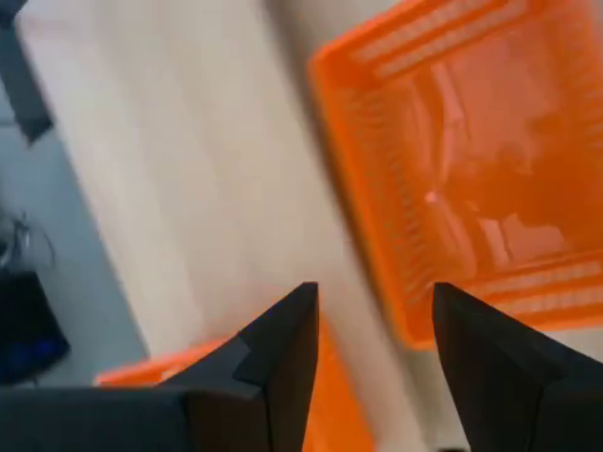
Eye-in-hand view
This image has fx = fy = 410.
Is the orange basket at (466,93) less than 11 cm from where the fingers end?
No
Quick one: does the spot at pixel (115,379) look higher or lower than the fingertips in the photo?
Lower
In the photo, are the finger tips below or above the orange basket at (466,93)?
Below
